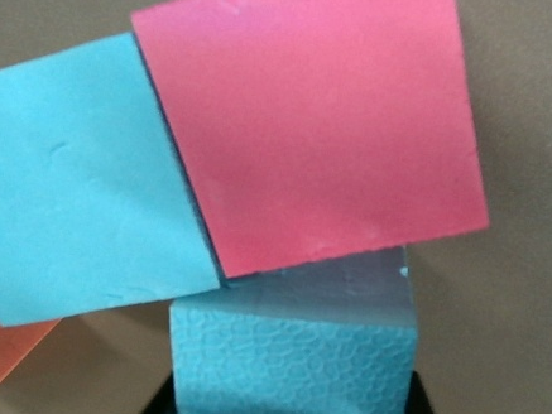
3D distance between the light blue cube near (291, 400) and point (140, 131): 74 millimetres
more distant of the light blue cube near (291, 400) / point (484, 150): Point (484, 150)
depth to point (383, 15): 90 millimetres
